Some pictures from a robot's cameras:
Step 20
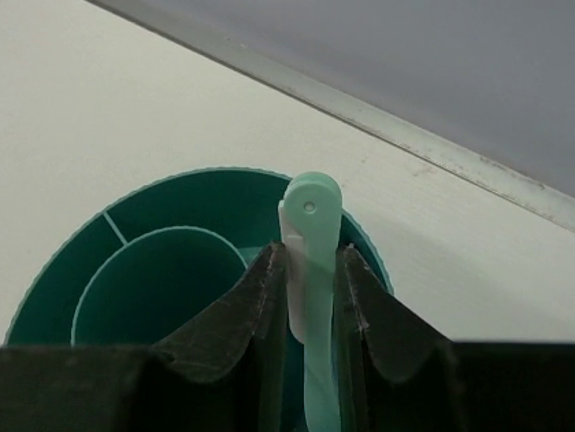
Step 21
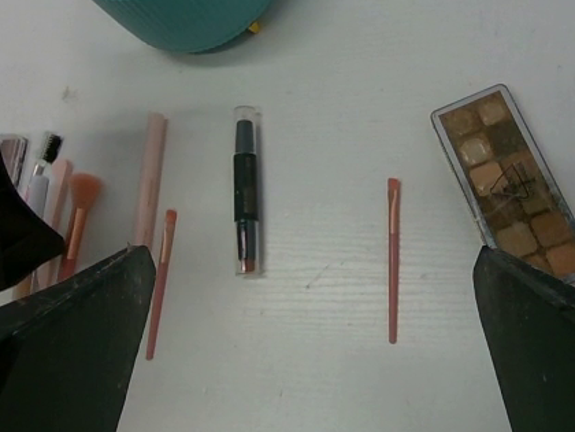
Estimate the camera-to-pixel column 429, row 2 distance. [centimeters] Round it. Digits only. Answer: 37
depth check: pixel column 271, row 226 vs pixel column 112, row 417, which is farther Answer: pixel column 271, row 226
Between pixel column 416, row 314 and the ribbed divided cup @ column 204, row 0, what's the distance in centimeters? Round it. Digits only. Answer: 24
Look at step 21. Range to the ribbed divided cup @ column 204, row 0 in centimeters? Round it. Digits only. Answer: 35
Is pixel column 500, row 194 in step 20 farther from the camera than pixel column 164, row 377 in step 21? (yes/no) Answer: No
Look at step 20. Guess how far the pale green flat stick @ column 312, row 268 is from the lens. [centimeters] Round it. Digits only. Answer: 15
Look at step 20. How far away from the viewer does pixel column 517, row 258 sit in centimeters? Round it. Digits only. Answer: 29
